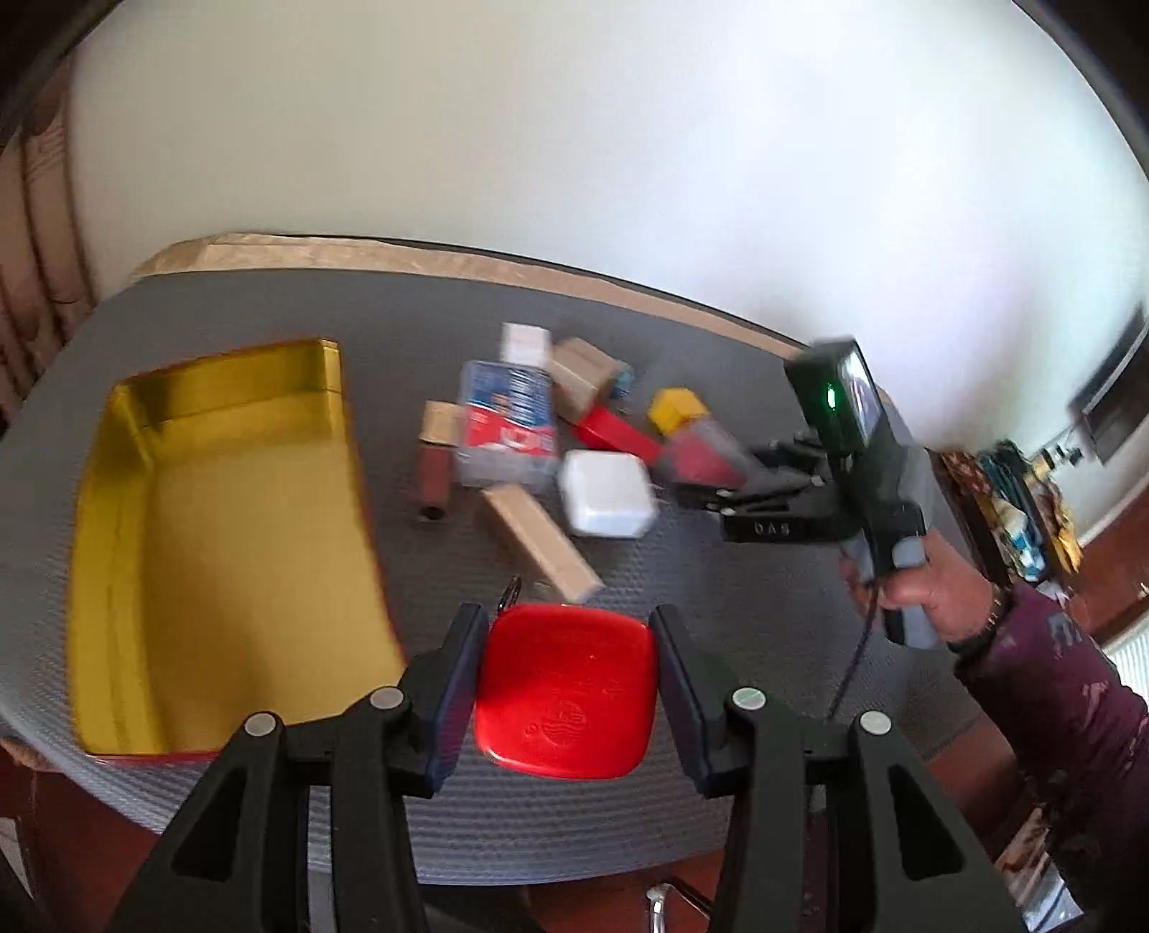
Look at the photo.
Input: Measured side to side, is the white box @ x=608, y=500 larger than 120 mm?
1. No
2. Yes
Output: 1.
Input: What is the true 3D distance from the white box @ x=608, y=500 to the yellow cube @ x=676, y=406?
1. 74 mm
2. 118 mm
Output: 2.
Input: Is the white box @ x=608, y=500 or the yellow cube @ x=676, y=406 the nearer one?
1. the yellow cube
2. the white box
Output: 2.
